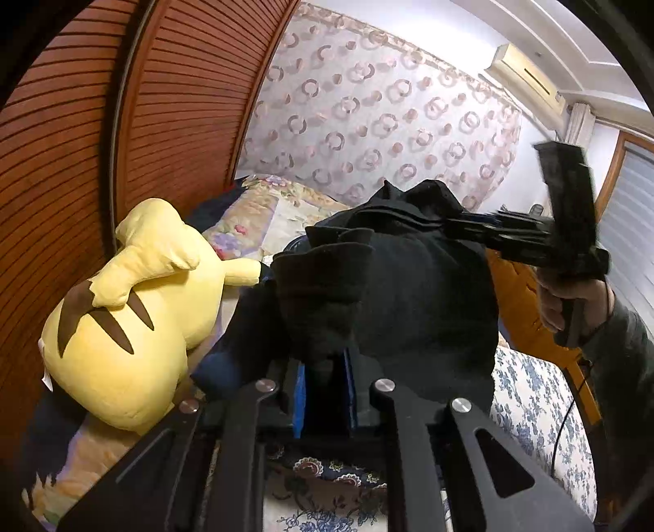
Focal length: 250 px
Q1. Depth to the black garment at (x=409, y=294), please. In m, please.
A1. 0.16 metres.

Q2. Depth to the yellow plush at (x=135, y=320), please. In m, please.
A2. 0.27 metres.

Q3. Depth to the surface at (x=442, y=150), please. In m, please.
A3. 1.72 metres.

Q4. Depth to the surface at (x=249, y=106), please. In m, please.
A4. 0.86 metres.

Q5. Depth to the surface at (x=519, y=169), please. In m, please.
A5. 1.67 metres.

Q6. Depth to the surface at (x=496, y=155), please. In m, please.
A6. 1.63 metres.

